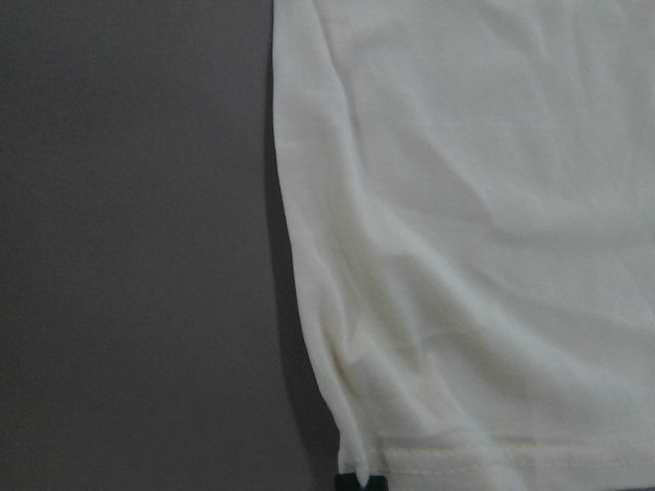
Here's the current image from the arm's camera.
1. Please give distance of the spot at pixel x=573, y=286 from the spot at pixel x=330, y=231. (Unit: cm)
About 9.5 cm
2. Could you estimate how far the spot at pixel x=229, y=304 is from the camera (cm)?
About 15.9 cm
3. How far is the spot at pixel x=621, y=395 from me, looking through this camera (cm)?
About 17.9 cm
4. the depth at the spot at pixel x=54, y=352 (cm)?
About 15.0 cm
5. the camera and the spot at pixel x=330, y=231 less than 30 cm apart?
Yes
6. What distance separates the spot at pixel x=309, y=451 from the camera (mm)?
About 163 mm
